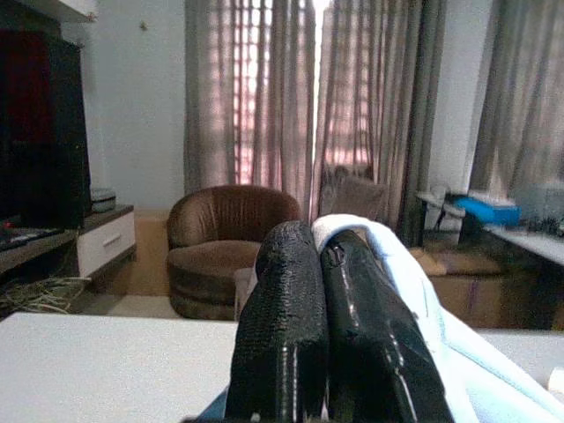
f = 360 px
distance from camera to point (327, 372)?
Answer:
About 0.061 meters.
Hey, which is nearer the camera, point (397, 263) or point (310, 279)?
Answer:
Point (310, 279).
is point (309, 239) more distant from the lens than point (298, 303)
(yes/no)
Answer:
Yes.
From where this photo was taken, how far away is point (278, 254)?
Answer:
About 0.077 meters.
